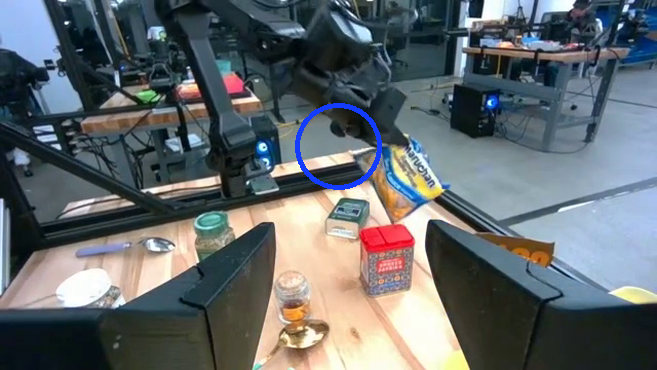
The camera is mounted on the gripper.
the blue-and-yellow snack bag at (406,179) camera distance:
49.8 centimeters
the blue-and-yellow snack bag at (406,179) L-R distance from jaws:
10.7 centimeters right
